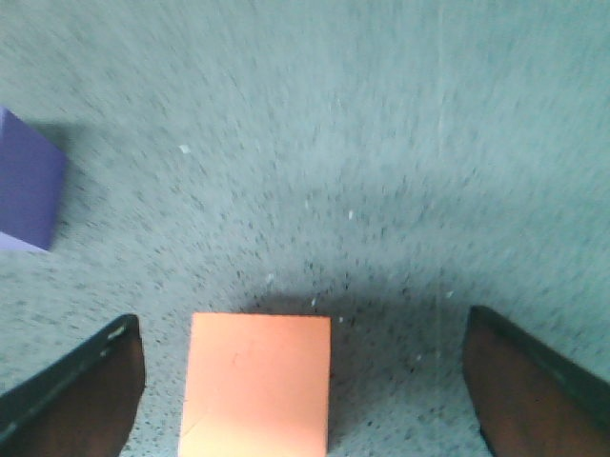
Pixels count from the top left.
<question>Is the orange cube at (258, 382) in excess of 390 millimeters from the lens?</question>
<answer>nope</answer>
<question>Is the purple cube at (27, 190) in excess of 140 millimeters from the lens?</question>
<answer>yep</answer>
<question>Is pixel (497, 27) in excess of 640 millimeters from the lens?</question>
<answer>nope</answer>
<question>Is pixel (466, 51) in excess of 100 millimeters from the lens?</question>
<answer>yep</answer>
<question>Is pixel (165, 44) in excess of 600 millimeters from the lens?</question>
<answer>nope</answer>
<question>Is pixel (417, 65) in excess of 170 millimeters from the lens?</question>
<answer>yep</answer>
